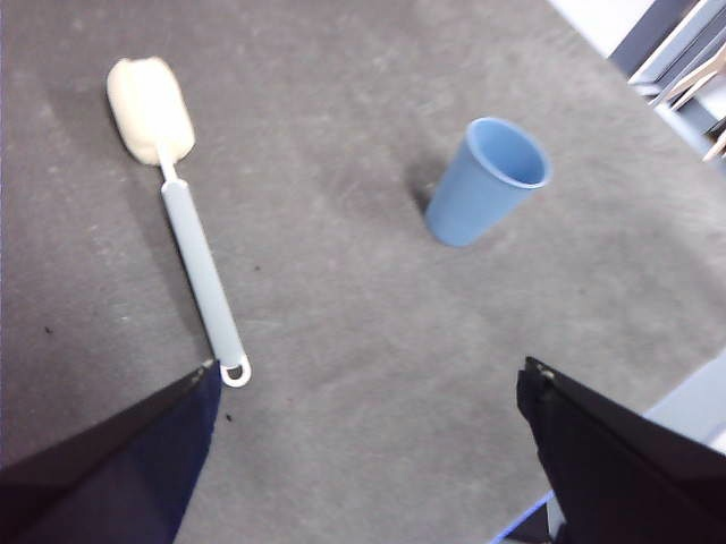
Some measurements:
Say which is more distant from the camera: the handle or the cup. cup
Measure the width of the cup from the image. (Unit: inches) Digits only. 3
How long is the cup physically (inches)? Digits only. 5
